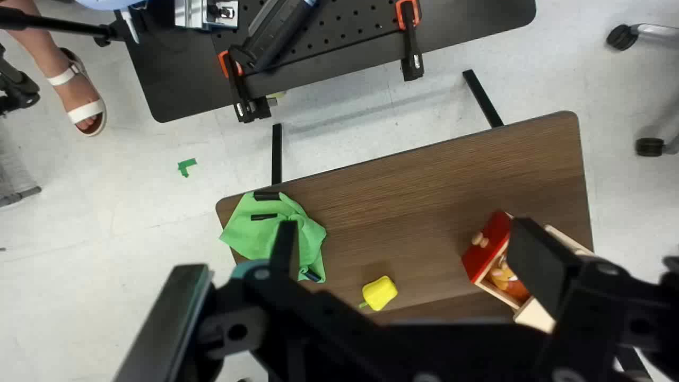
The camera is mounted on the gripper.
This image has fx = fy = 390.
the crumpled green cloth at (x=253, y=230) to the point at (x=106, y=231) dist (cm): 116.8
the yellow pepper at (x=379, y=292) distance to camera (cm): 69.6
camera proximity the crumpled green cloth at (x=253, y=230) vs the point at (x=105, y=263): crumpled green cloth at (x=253, y=230)
